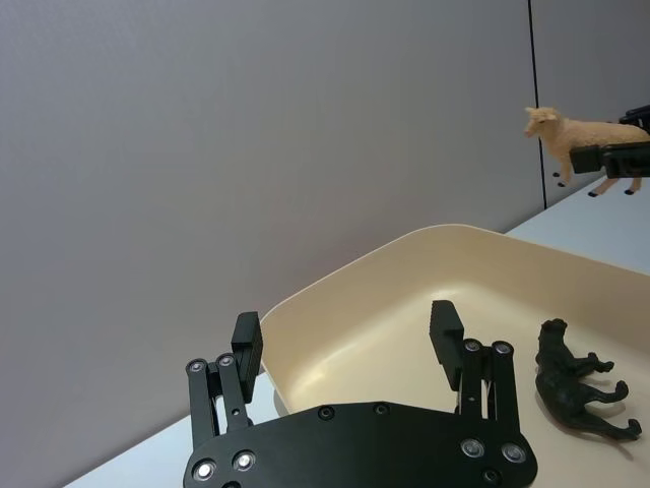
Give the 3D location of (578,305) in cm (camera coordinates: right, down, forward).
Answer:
(20.4, 5.5, 32.1)

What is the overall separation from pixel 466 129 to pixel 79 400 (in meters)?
0.475

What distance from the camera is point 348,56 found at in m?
0.373

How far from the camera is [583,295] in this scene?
31.4 centimetres

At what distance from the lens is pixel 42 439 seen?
0.324m

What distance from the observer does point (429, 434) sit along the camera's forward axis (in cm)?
11.2

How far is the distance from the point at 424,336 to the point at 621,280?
0.170 m

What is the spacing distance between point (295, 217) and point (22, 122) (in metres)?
0.221

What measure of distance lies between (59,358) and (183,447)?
0.128 m

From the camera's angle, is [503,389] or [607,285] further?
[607,285]

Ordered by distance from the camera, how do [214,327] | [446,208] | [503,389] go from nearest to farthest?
1. [503,389]
2. [214,327]
3. [446,208]

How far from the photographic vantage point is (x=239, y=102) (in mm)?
337

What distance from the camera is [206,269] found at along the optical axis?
1.178 ft

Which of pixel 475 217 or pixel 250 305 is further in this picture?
pixel 475 217

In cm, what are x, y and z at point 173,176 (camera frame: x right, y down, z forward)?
(-12.6, -5.0, 32.6)

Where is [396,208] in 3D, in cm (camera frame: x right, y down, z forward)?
(7.8, -3.2, 44.7)

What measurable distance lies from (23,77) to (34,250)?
0.120 m

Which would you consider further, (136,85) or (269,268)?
(269,268)

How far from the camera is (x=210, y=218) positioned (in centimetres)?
35.0

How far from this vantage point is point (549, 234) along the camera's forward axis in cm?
50.5

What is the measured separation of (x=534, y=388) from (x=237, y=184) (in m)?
0.293

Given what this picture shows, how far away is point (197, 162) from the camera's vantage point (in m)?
0.333

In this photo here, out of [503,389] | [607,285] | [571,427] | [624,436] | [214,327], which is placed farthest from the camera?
[214,327]
